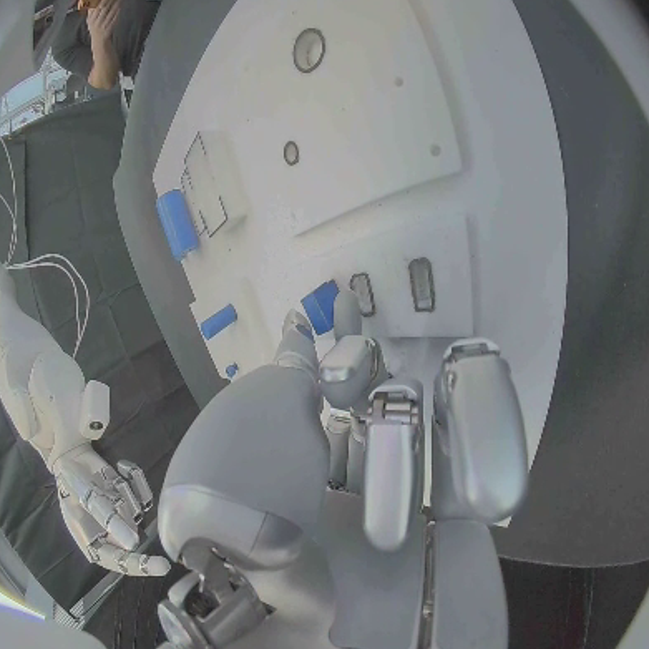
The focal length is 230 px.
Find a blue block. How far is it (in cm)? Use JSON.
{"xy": [171, 208], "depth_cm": 19.8}
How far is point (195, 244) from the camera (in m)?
0.23
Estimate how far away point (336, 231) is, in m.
0.13
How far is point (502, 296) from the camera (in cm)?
8.7
